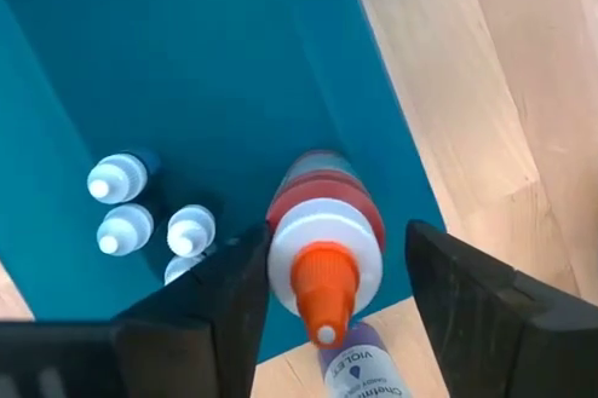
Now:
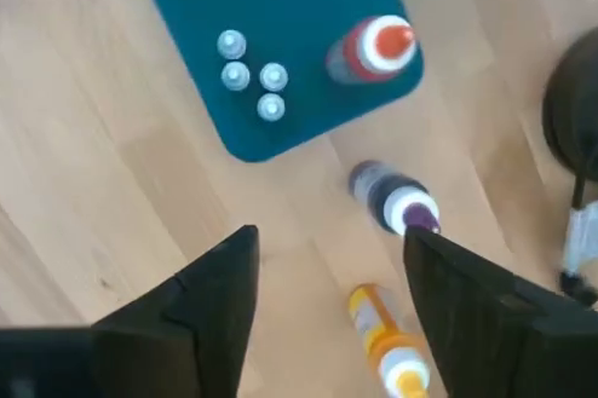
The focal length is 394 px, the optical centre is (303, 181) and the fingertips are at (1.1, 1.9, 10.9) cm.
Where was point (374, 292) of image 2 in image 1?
out of view
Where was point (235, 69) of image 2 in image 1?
[124, 219]
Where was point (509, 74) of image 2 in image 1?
[556, 196]
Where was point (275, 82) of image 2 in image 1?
[191, 243]
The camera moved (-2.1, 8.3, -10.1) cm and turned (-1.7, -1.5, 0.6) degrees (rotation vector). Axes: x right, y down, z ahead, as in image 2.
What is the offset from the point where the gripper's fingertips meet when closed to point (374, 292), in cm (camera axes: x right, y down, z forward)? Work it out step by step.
Match in image 1: out of view, so can't triangulate
Depth ≈ 31.4 cm
Right of the camera = (x − centre x) × depth / focal length = (374 − 303) × 31.4 / 394 = 5.7 cm
Down from the camera = (y − centre y) × depth / focal length = (292 − 181) × 31.4 / 394 = 8.8 cm
From the fingertips = (right, down, depth) − fingertips = (5.7, 8.8, 31.4) − (1.1, 1.9, 10.9) = (4.6, 6.9, 20.5) cm
Is that point where the fingertips would close? no
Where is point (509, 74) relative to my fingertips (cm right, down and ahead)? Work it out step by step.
Match in image 1: (556, 196)
Lens distortion: small
With the camera's turn undone = (556, 196) rotated by (1.7, 1.5, -0.6) degrees = (571, 182)
Parallax in y = 182 − 74 = 108 px
Pixels from centre = 182 − 181 = 1 px
Depth = (focal length × move down − pixels from centre × move ahead) / parallax = (394 × 8.3 − 1 × (-10.1)) / 108 = (3270.2 − (-10.1)) / 108 = 3280.3 / 108 = 30.4 cm
Right of the camera ≈ 16.0 cm
Down from the camera ≈ -8.4 cm
From the fingertips = (right, down, depth) − fingertips = (16.0, -8.4, 30.4) − (1.1, 1.9, 10.9) = (14.9, -10.3, 19.5) cm
Is that point where the fingertips would close? no
